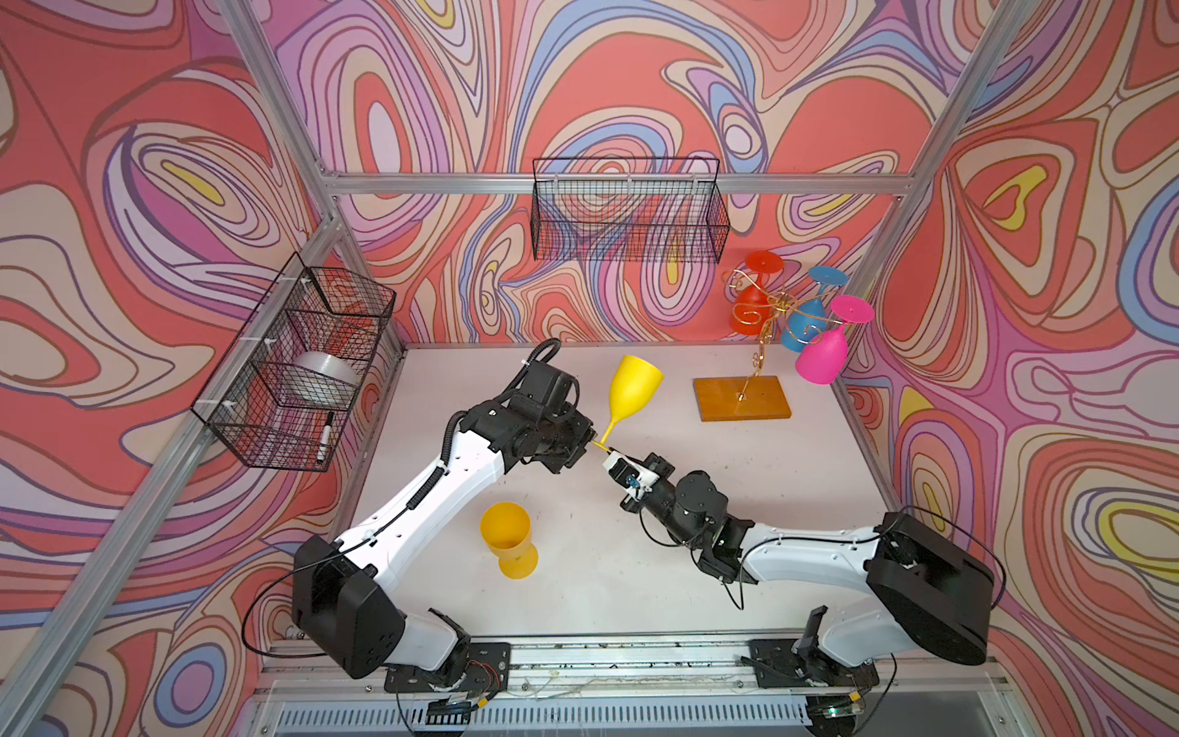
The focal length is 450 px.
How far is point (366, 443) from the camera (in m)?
1.087
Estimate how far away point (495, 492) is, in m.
0.949
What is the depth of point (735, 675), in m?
0.743
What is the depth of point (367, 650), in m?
0.424
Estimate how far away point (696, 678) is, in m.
0.738
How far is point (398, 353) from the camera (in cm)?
125.7
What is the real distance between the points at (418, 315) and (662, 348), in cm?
66.9
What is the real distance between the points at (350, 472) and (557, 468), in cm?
60.7
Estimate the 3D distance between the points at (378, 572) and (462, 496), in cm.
11.1
